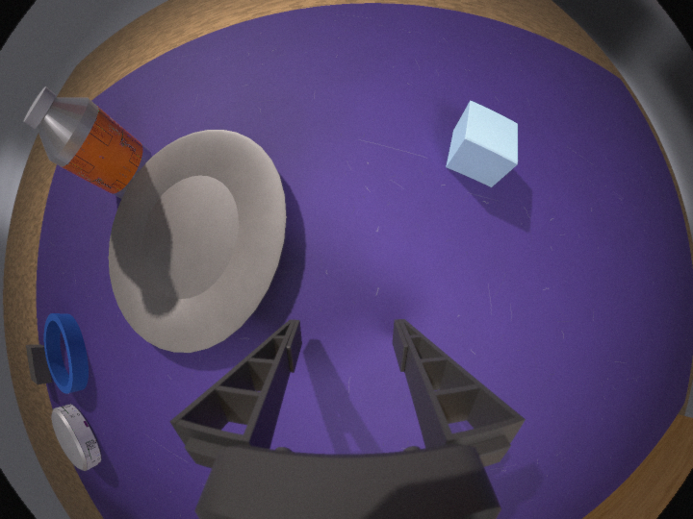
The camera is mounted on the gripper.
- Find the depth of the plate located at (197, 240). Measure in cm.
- 16.3cm.
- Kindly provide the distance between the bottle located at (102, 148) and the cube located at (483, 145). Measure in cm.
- 28.2cm.
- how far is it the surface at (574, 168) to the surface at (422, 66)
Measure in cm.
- 18.9cm.
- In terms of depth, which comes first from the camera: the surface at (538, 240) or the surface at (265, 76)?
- The surface at (538, 240).
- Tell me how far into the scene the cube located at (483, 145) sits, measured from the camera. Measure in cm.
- 13.2cm.
